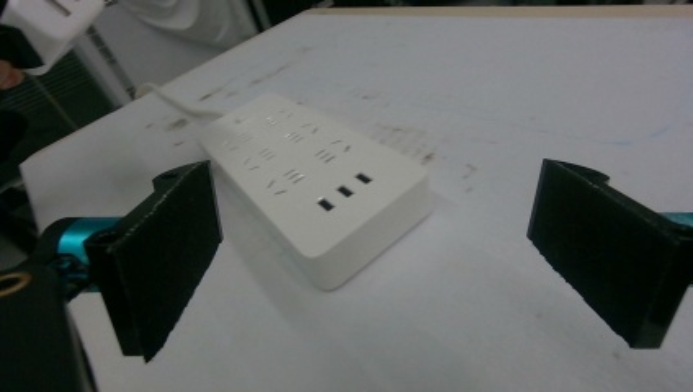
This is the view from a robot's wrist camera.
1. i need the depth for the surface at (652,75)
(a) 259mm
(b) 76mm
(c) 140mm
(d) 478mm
(a)
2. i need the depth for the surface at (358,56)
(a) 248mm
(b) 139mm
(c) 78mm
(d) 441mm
(d)
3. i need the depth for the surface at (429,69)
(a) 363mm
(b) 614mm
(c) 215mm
(a)
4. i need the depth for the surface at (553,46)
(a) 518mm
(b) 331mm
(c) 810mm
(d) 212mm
(b)
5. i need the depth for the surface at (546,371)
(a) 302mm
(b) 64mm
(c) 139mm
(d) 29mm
(c)
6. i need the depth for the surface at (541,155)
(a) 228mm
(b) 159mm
(a)
